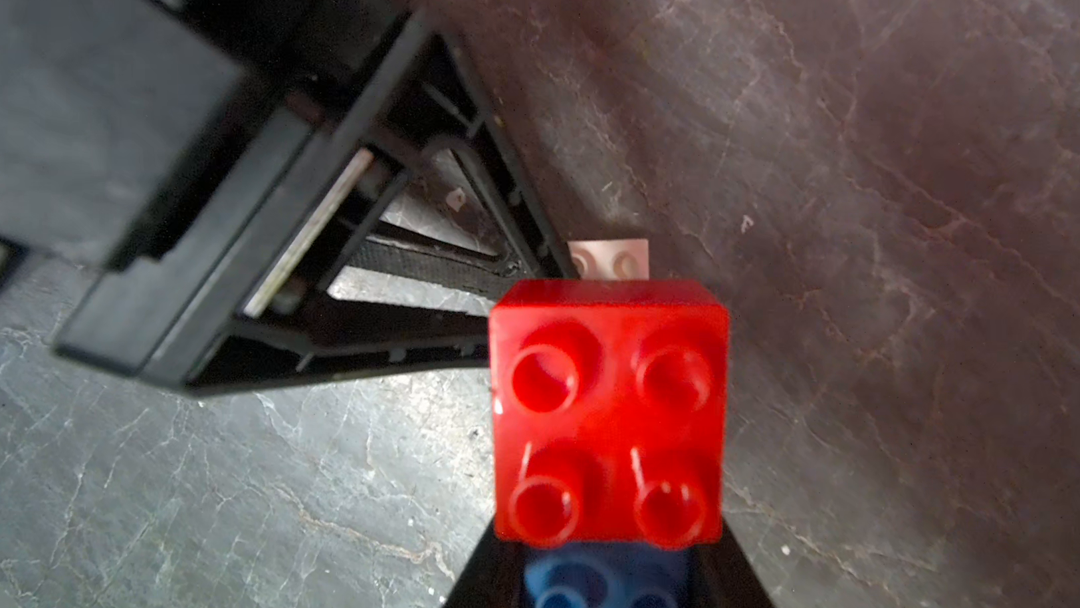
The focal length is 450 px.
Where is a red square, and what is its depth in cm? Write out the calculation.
Pixel: (610, 356)
Edge pixels: (494, 414), (724, 414)
Span in the image = 724 - 494 = 230 px
True span: about 3.1 cm
Depth = focal length * true span / span in the image = 450 * 3.1 / 230 = 6.1 cm
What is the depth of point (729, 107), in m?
0.16
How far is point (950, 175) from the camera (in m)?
0.16
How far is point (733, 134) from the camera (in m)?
0.16
